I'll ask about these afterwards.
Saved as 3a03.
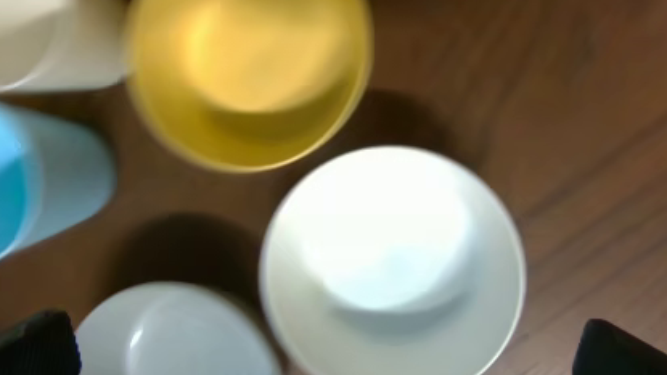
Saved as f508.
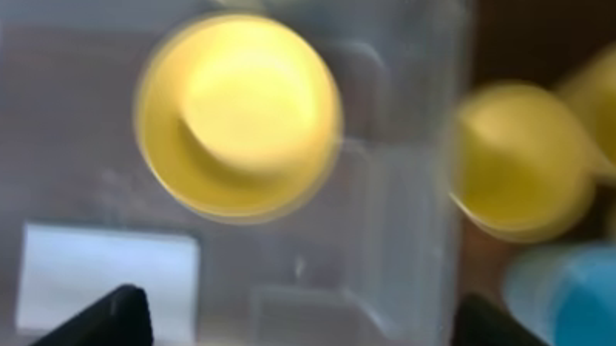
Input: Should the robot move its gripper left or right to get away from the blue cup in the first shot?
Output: Right.
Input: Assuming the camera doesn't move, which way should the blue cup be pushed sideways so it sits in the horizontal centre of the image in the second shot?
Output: Left.
